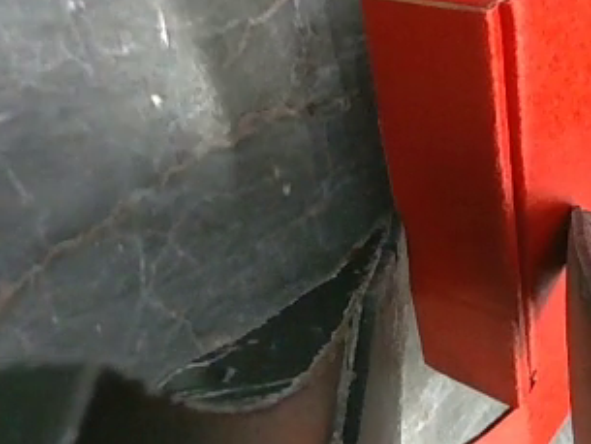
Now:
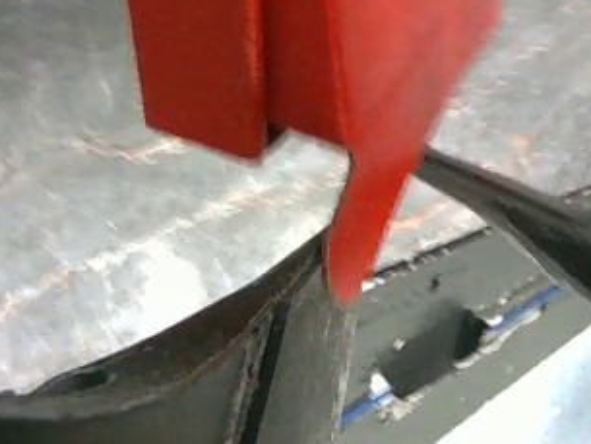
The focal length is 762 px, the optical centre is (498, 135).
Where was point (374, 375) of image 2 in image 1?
out of view
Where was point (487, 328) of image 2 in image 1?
out of view
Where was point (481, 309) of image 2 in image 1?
out of view
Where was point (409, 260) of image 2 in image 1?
out of view
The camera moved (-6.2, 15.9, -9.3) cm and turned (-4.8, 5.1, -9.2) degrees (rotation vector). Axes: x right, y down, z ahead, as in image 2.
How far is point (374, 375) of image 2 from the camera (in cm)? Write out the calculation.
Match in image 1: out of view, so can't triangulate
Estimated depth ≈ 30.5 cm
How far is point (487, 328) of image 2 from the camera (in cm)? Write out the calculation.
Match in image 1: out of view, so can't triangulate
Estimated depth ≈ 34.6 cm
